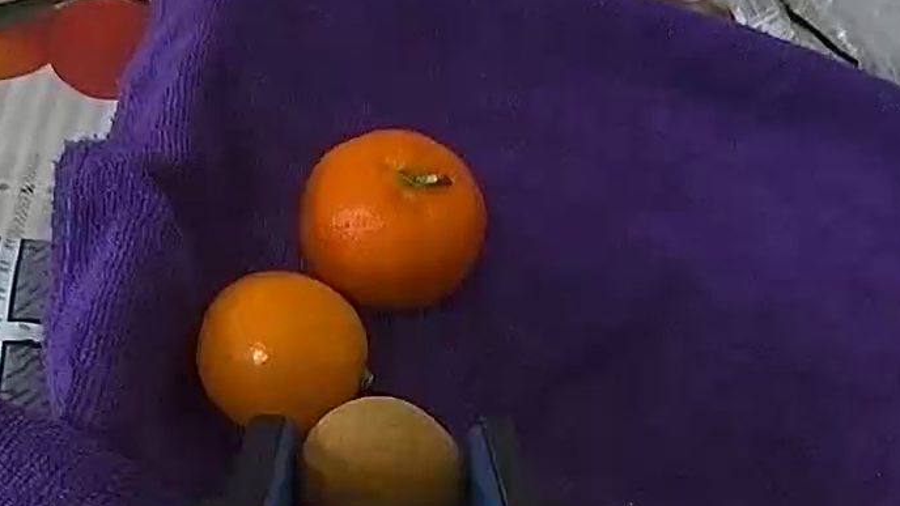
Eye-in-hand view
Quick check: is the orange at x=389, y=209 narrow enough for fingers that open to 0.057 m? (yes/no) yes
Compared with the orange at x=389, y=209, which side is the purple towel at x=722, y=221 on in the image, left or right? right
